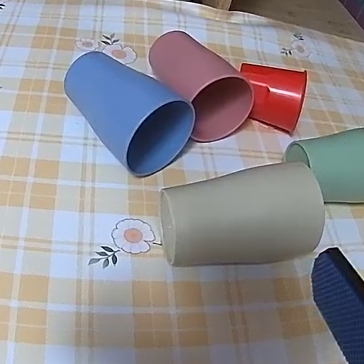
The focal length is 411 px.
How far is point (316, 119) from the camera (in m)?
0.441
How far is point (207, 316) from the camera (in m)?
0.261
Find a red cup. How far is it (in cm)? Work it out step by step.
Pixel: (274, 96)
Opposite edges: (266, 125), (274, 67)
Span in pixels = √((274 − 266)² + (125 − 67)²) = 59 px
Real span ≈ 5.8 cm
Distance from the camera = focal length × real span ÷ span in pixels = 411 × 5.8 ÷ 59 = 40.4 cm
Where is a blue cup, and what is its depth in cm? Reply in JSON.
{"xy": [128, 119], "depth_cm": 29.8}
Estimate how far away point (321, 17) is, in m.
0.714
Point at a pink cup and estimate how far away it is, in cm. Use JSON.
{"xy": [201, 86], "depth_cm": 33.4}
